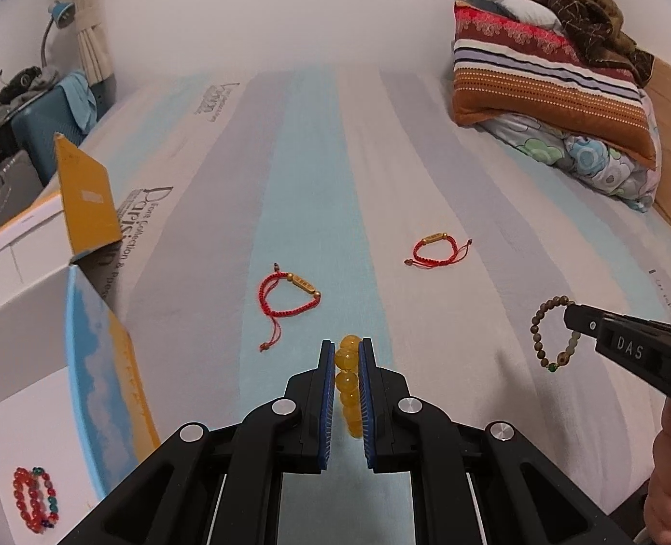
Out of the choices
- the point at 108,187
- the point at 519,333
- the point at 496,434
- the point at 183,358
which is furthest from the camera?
the point at 108,187

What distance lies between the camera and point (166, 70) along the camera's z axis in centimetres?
80.8

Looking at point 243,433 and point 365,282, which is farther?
point 365,282

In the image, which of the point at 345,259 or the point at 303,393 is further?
the point at 345,259

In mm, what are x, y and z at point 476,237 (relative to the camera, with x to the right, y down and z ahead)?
(207, -53, 401)

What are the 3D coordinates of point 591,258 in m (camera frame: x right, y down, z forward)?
(0.468, -0.030, 0.394)

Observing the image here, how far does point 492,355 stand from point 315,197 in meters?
0.331

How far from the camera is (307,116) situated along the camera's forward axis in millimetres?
671

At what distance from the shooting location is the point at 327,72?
882 mm

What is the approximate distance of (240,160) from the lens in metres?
0.523

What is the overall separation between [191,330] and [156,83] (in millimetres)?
1097

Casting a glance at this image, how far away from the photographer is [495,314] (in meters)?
0.309

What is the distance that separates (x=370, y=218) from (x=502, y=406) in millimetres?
295

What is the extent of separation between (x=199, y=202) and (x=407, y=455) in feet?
1.530

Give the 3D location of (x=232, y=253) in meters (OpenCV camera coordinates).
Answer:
(-0.129, -0.025, 0.357)

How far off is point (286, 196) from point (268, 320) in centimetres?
22.5

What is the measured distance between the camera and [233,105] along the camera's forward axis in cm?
71.6

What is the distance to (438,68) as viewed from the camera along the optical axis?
0.932m

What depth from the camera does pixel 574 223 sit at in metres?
0.467

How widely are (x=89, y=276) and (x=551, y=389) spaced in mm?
607

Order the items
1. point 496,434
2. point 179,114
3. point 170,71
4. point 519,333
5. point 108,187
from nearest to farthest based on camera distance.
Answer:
point 496,434
point 519,333
point 108,187
point 179,114
point 170,71

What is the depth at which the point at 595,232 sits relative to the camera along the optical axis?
45.4cm

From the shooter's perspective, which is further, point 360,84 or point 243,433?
point 360,84
